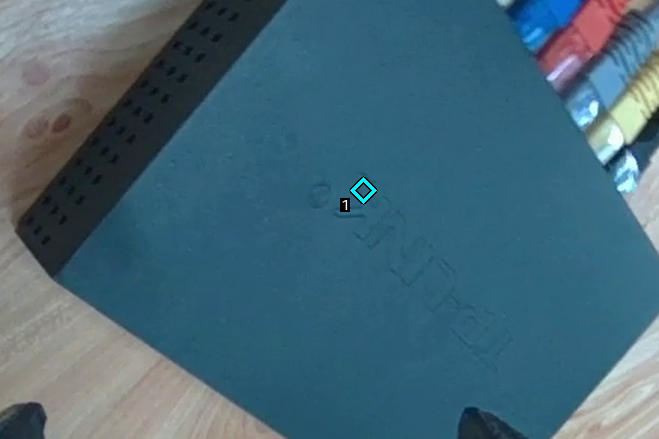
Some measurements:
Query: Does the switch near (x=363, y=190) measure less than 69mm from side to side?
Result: no
